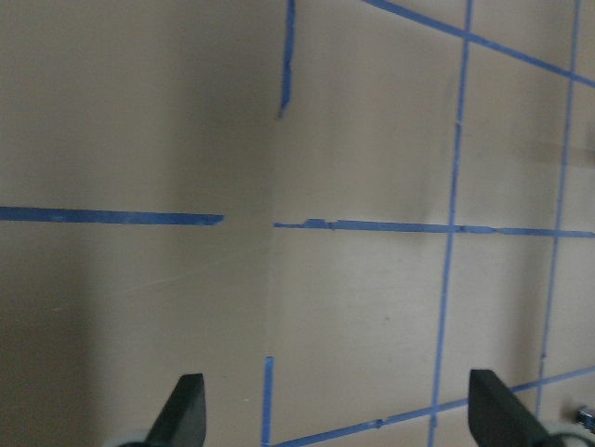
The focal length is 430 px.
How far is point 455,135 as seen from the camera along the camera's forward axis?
53.8 cm

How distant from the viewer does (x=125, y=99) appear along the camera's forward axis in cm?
34.8

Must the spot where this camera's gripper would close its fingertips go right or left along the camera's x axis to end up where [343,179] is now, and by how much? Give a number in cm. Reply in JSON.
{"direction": "right", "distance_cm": 3.4}

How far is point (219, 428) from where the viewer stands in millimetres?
427

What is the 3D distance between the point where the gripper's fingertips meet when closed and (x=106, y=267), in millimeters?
263

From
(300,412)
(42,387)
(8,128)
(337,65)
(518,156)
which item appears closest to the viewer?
(8,128)

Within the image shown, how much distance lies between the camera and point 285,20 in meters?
0.408

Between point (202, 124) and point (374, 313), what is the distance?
288 mm

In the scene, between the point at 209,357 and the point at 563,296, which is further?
the point at 563,296

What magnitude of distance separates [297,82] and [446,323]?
0.365m

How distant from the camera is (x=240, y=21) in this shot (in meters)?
0.387

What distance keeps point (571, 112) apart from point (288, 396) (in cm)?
58.9

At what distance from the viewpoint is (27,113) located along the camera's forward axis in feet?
1.040

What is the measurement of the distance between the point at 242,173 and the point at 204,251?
8.1 cm

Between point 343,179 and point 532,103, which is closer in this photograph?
point 343,179

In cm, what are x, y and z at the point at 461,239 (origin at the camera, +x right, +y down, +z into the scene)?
(21.2, 1.9, 56.6)

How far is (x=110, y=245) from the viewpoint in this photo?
35.7 centimetres

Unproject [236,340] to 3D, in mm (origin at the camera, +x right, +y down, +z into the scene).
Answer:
(-62, 113, 424)

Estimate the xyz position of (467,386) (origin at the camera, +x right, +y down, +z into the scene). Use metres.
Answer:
(0.235, 0.227, 0.607)

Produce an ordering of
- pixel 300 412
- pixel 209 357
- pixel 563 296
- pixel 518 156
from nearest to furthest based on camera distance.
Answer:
1. pixel 209 357
2. pixel 300 412
3. pixel 518 156
4. pixel 563 296

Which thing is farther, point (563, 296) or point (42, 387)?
point (563, 296)

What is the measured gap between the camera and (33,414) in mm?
344

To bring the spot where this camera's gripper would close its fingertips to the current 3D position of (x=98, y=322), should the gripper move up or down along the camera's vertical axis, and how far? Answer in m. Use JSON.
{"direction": "down", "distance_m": 0.024}

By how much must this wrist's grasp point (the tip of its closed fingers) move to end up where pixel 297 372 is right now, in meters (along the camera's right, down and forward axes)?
(-0.016, 0.101, 0.304)

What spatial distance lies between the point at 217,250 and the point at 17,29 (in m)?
0.228

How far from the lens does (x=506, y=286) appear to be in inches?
24.61

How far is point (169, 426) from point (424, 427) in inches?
21.44
